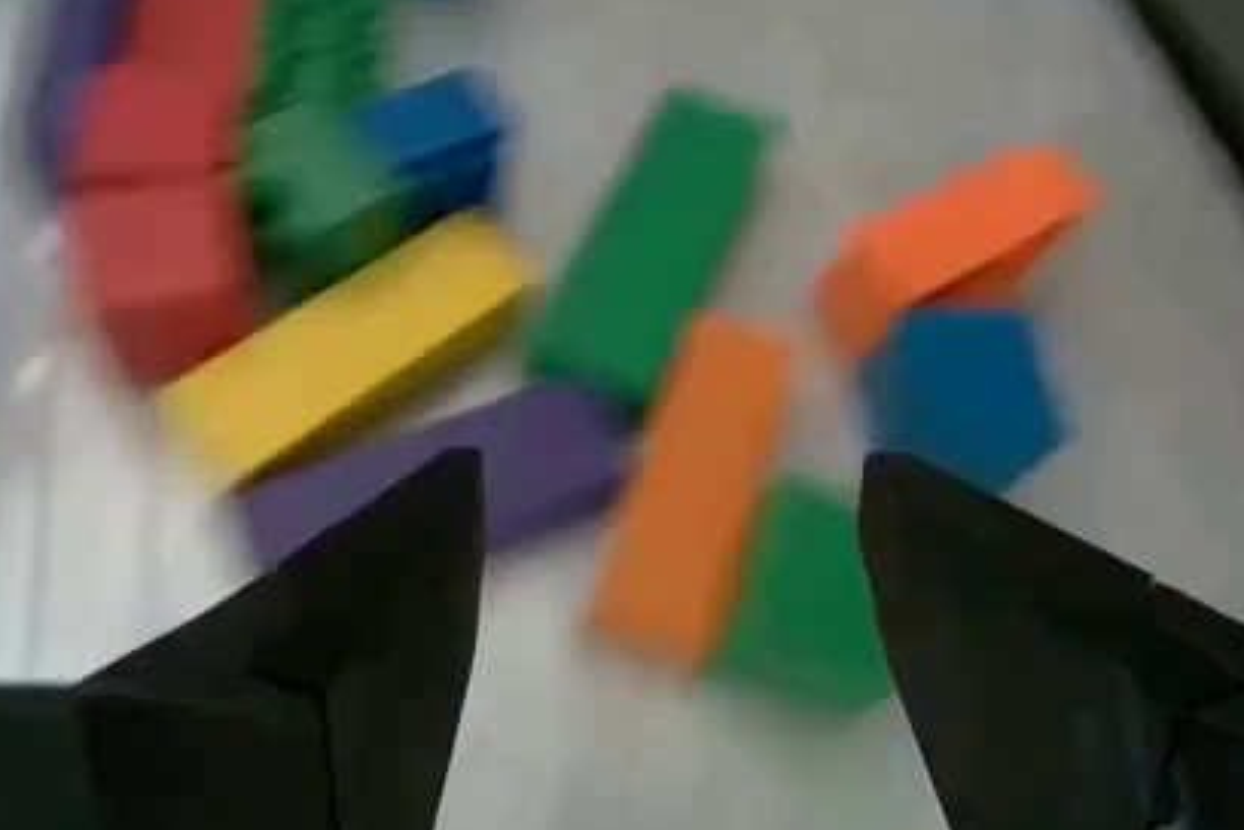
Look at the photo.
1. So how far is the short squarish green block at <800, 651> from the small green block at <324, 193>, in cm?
12.4 centimetres
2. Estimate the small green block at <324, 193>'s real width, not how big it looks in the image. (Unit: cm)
2.9 centimetres
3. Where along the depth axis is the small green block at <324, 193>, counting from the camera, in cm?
19.7 centimetres
